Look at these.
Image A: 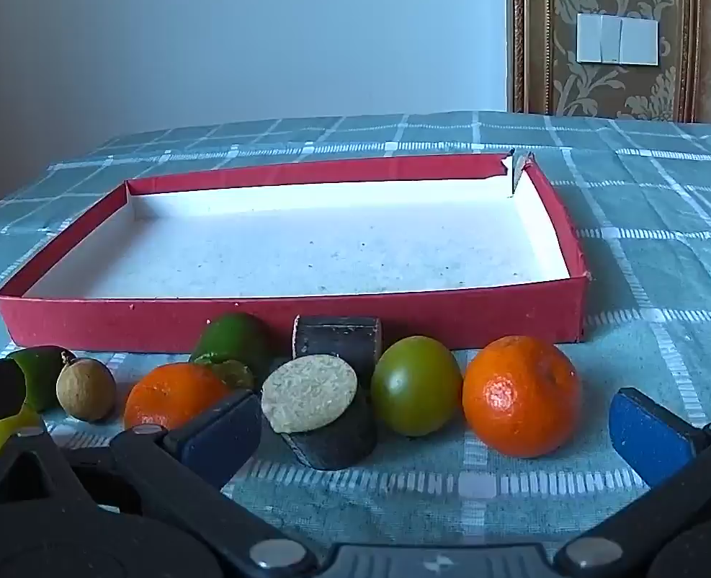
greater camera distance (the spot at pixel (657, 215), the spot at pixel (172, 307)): spot at pixel (657, 215)
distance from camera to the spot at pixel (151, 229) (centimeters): 40
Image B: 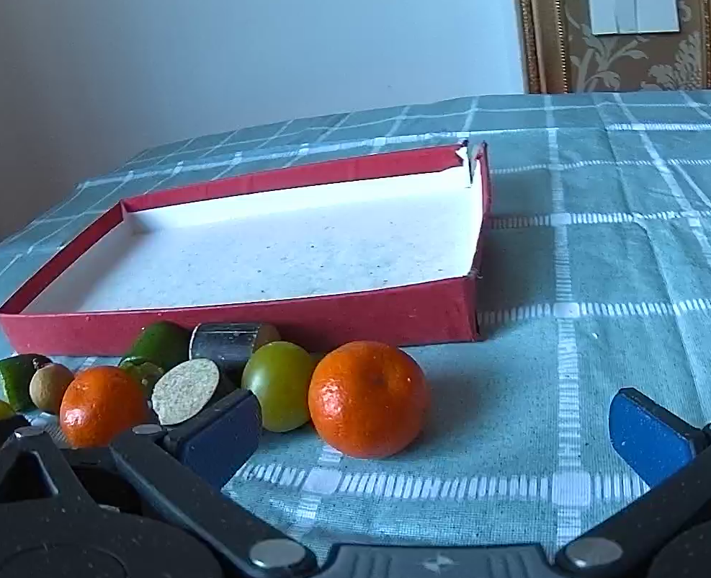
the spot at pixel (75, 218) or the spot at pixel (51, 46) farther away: spot at pixel (51, 46)
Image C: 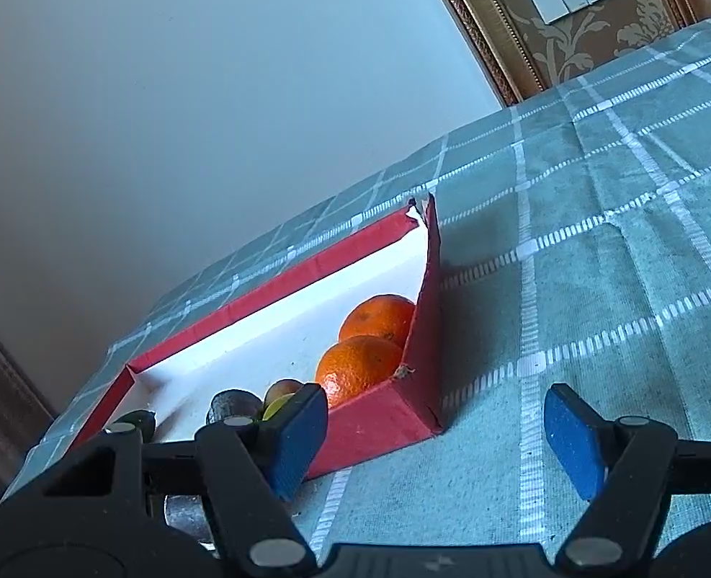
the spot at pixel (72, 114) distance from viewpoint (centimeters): 92
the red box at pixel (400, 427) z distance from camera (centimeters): 21
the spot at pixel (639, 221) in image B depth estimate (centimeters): 31
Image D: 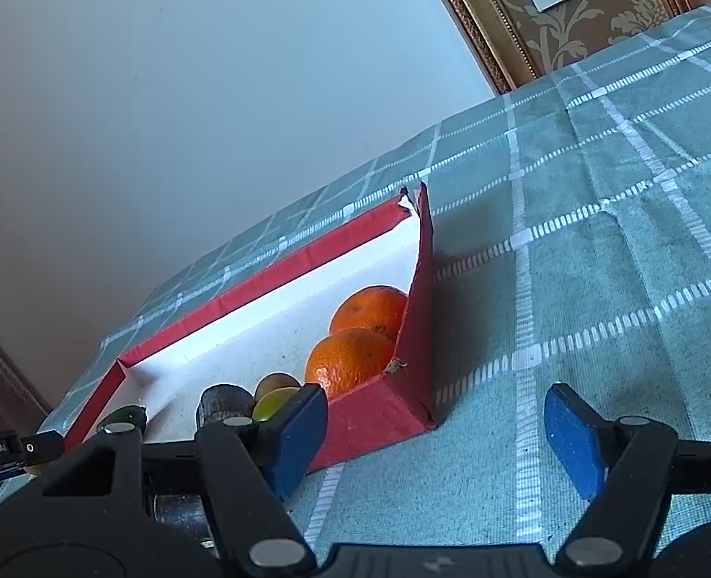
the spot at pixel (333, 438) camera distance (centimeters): 22
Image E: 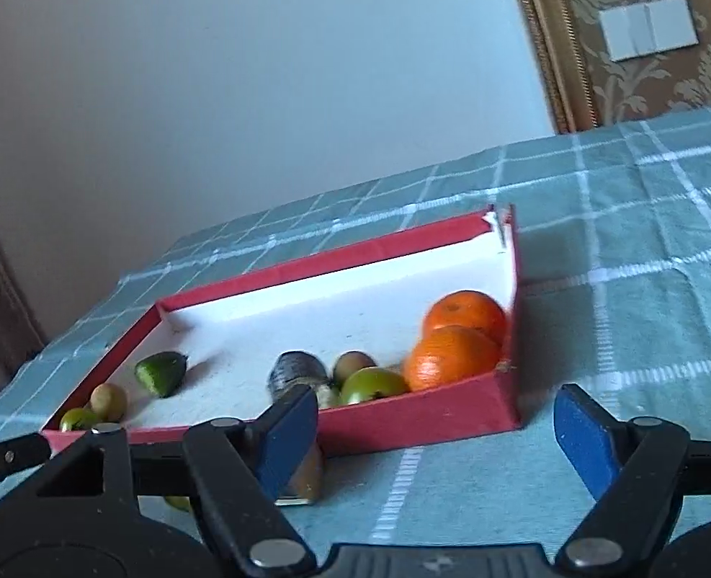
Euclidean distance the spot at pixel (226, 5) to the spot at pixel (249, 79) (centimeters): 15
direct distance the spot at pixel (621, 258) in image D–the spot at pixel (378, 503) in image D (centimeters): 15
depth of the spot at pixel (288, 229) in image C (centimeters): 73
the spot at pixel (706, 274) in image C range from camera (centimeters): 19
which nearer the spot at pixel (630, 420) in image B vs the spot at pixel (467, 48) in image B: spot at pixel (630, 420) in image B
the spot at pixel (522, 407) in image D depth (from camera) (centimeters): 19
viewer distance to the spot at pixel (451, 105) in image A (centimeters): 92
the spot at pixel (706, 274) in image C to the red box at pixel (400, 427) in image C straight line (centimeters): 14
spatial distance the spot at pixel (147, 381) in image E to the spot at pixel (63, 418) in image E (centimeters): 7
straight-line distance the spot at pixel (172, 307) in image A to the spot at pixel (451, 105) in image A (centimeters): 80
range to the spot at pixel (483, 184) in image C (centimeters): 44
